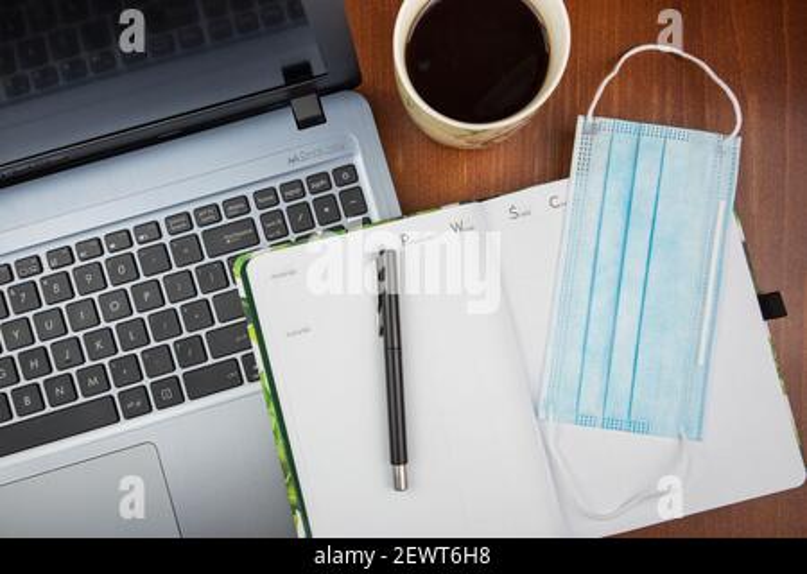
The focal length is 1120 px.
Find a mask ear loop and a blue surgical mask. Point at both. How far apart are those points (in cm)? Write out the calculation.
Mask ear loop: at (680, 54), depth: about 65.6 cm
Blue surgical mask: at (641, 275), depth: about 63.8 cm
Offset in the image plane: about 13.2 cm
Depth offset = 65.6 - 63.8 = 1.8 cm
Distance = sqrt(offset in the image plane^2 + depth offset^2) = sqrt(13.2^2 + 1.8^2) = 13.3 cm
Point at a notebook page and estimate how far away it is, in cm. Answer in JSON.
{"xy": [438, 395], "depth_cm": 62.5}
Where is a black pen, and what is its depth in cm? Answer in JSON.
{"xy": [393, 365], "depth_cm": 61.6}
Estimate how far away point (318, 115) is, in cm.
63.6
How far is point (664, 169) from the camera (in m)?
0.640
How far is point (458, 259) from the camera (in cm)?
62.9
